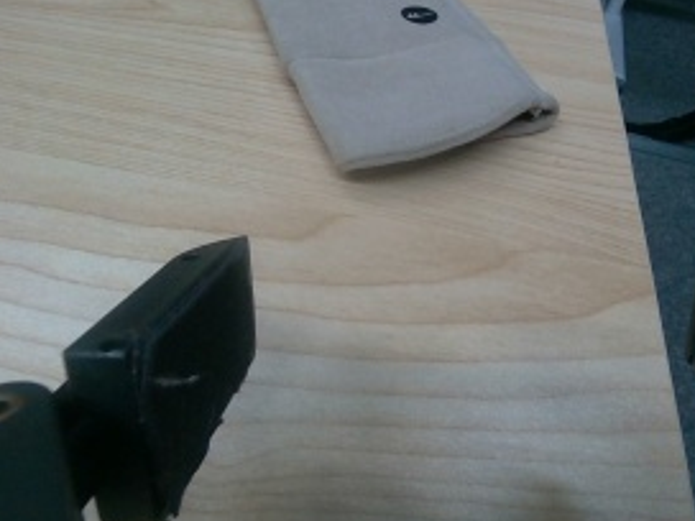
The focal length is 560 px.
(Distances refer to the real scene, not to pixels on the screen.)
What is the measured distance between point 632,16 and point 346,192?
1.825 meters

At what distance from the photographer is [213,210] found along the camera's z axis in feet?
0.532

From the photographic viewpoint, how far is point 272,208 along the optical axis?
163mm

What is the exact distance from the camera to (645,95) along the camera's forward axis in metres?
1.321

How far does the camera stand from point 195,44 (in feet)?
0.708

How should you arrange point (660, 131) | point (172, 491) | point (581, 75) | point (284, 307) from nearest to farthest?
point (172, 491), point (284, 307), point (581, 75), point (660, 131)

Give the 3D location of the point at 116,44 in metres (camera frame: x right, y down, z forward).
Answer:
(-0.084, -0.080, 0.213)

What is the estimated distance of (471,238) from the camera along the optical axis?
0.518ft

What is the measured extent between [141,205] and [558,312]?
0.118 meters

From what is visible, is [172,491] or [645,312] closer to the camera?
[172,491]

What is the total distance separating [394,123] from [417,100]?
0.047 ft

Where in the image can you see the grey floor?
(693,246)

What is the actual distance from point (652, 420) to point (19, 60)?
228 millimetres

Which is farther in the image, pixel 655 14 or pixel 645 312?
pixel 655 14

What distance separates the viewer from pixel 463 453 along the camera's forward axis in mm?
119

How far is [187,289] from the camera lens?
0.256 ft

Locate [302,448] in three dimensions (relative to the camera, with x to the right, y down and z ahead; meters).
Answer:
(-0.009, 0.040, 0.120)

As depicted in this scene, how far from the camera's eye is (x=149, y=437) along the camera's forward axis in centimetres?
6.7
